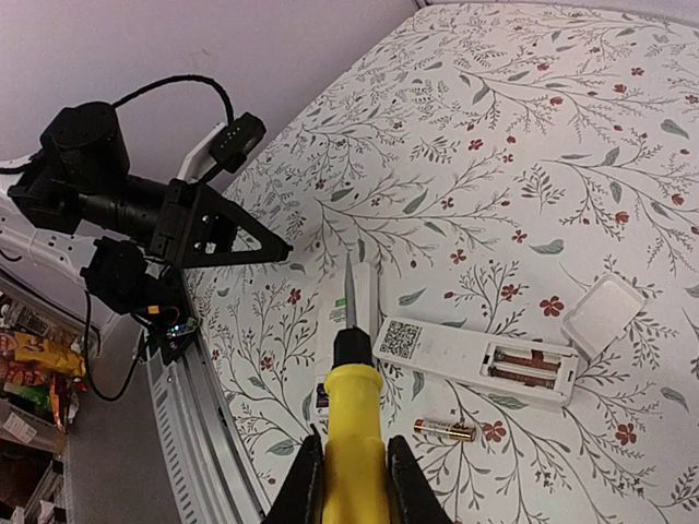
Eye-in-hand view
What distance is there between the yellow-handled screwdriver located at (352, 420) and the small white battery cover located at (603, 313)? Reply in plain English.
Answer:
They're about 20.5 centimetres apart.
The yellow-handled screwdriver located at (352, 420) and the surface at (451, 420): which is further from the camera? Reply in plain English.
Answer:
That would be the surface at (451, 420).
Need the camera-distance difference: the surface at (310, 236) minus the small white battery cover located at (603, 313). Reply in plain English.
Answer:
22.2 centimetres farther.
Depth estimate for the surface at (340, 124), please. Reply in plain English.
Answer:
It's about 54.0 centimetres away.
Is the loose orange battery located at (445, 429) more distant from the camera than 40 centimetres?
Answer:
Nope.
